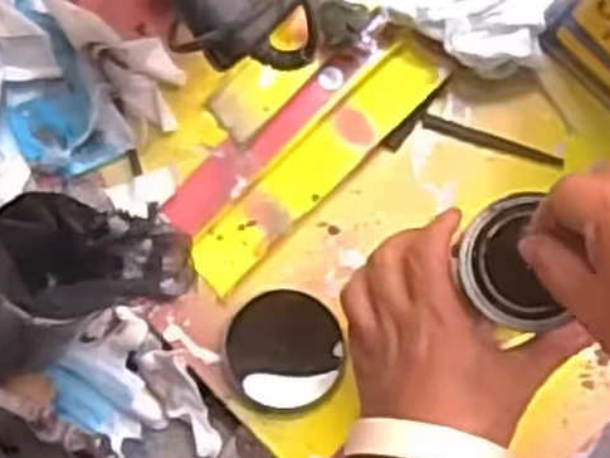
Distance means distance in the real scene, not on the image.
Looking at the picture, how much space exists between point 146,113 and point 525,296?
28.1 cm

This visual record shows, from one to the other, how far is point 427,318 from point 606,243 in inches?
5.03

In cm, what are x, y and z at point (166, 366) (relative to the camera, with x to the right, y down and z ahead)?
(-9.3, 9.3, 63.8)

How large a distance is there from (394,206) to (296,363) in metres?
0.123

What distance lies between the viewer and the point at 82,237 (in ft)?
1.729

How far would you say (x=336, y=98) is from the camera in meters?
0.650

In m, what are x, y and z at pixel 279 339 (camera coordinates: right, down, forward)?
(-0.017, 0.071, 0.619)

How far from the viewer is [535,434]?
0.614 meters

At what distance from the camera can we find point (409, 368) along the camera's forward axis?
1.666 ft

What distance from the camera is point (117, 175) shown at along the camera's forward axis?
0.640 metres

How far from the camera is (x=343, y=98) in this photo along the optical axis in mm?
648

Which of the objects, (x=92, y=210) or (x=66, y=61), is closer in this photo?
(x=92, y=210)

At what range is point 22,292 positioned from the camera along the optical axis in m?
0.493

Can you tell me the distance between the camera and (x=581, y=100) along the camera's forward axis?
2.130 feet

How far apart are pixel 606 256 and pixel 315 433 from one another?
0.270 metres

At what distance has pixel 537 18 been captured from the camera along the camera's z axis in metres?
0.631

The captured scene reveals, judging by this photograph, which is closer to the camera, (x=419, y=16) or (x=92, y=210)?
(x=92, y=210)

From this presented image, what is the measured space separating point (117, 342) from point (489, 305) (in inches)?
9.84

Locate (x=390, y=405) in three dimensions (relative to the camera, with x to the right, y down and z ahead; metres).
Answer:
(0.045, 0.094, 0.509)

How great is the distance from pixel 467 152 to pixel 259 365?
0.195m

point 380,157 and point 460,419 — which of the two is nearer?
point 460,419
